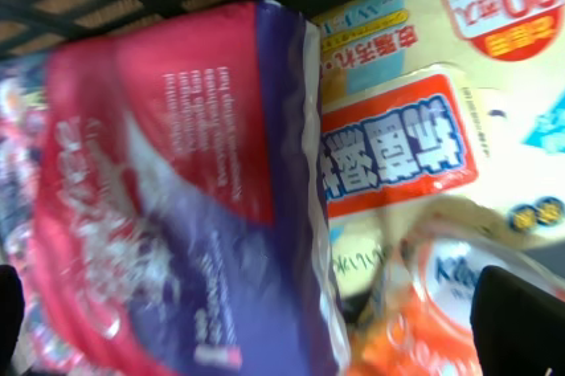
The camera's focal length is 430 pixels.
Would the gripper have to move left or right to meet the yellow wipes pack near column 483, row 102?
right

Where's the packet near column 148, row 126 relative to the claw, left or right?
left

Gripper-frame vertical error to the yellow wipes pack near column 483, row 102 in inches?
up by 0.6 inches

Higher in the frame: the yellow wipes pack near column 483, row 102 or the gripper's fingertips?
the yellow wipes pack near column 483, row 102

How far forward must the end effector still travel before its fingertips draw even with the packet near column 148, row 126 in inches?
roughly 1.9 inches

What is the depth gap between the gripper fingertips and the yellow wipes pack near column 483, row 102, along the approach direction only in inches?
roughly 3.1 inches

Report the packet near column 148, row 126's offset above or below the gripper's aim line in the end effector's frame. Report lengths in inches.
up by 0.7 inches

